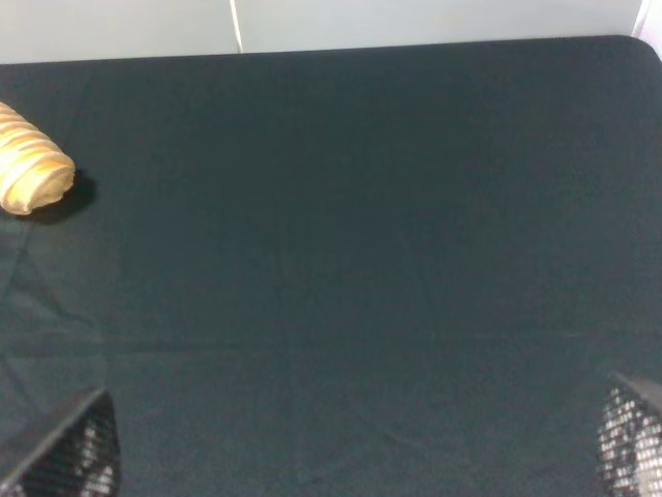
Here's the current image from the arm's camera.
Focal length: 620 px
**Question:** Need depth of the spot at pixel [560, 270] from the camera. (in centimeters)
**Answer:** 47

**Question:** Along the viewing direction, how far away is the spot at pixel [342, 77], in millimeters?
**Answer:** 650

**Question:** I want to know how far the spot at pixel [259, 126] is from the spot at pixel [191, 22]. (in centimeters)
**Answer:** 16

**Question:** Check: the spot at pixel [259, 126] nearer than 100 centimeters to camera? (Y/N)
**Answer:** Y

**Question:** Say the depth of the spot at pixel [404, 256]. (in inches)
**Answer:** 19

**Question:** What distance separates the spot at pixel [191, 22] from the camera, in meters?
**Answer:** 0.67

